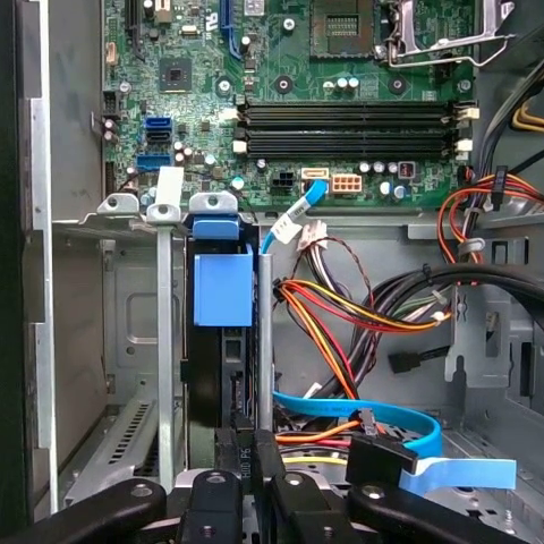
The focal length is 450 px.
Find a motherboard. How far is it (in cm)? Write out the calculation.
Position in the image: (266, 96)
Opposite edges: (104, 105), (469, 105)
Apparent size = 469 − 104 = 365 px
True size ≈ 23.5 cm
Depth = focal length × true size / apparent size = 450 × 23.5 / 365 = 29.0 cm
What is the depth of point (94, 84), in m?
0.288
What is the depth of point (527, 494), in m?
0.218
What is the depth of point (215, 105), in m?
0.298
